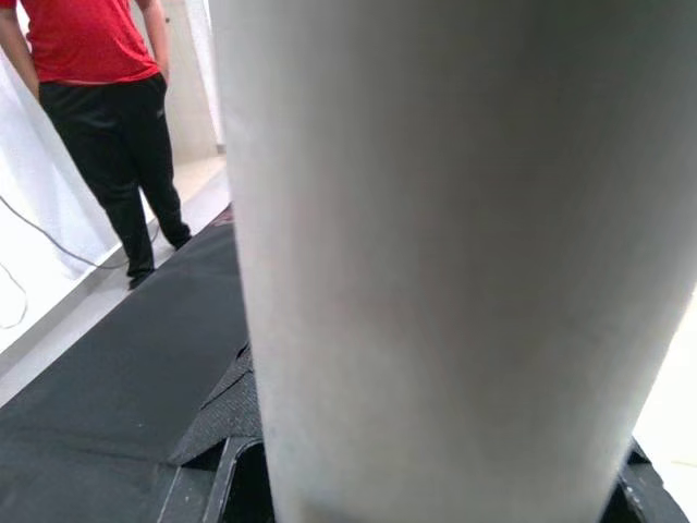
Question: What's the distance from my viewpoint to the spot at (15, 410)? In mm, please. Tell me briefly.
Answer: In this image, the depth of the spot at (15, 410) is roughly 300mm.

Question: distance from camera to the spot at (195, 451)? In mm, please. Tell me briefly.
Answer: The spot at (195, 451) appears at a camera distance of 64mm.

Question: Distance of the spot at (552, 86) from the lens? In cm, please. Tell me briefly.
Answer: The z-distance from the camera to the spot at (552, 86) is 3.5cm.

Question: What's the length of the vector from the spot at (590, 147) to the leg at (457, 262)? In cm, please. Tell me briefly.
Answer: Straight-line distance, the spot at (590, 147) to the leg at (457, 262): 1.5cm.

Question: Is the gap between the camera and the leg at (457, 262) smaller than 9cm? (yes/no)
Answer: yes

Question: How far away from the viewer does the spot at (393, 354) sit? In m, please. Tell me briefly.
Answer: The distance between the lens and the spot at (393, 354) is 0.047m.

